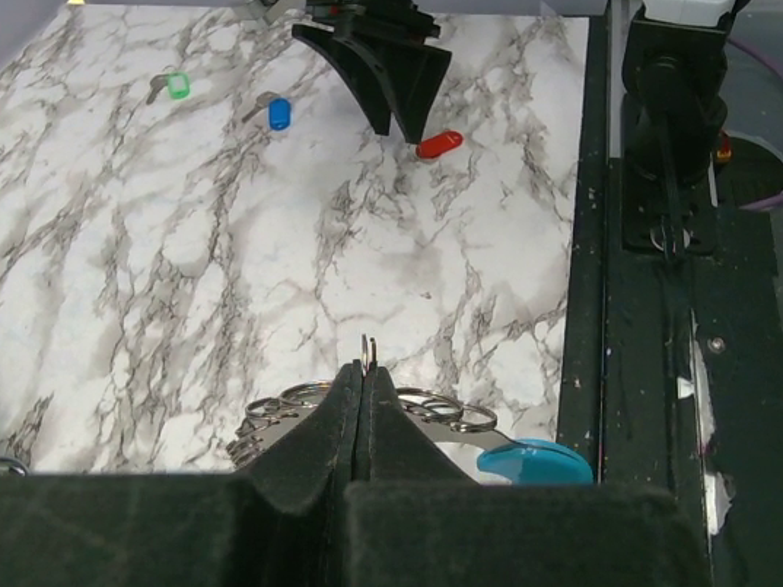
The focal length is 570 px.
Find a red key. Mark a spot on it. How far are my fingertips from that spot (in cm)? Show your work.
Where the fingertips would meet: at (365, 381), depth ≈ 14.9 cm
Red key: at (433, 148), depth ≈ 54.8 cm
Forward = object depth - fingertip depth = 54.8 - 14.9 = 39.9 cm
Right of the fingertips ≈ 4.8 cm
Down from the fingertips ≈ -17.3 cm
Total distance = sqrt(forward^2 + right^2 + down^2) = sqrt(39.9^2 + 4.8^2 + (-17.3)^2) = 43.8 cm
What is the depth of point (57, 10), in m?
0.801
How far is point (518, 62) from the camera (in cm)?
61.8
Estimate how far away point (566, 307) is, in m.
0.438
